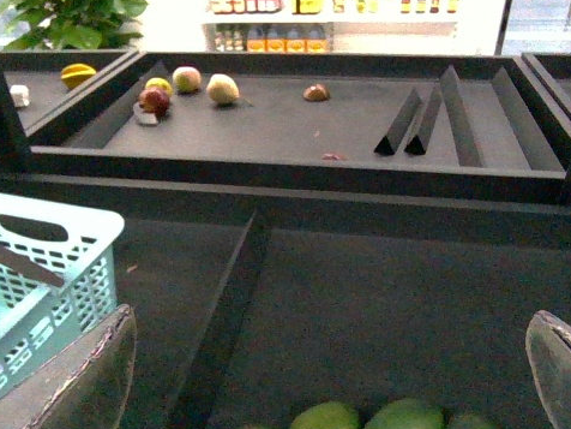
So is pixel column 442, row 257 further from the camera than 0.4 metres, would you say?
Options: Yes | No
Yes

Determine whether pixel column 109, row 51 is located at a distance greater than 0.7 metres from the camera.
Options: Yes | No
Yes

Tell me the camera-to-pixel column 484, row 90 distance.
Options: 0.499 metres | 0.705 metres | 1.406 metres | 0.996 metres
1.406 metres

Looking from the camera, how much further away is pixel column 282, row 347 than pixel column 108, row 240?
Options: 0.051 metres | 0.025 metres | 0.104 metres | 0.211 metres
0.104 metres

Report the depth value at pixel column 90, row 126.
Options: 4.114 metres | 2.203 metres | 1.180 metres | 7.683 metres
1.180 metres

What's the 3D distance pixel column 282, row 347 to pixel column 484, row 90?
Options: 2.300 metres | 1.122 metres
1.122 metres

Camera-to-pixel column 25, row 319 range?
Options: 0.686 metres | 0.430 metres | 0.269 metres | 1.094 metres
0.430 metres

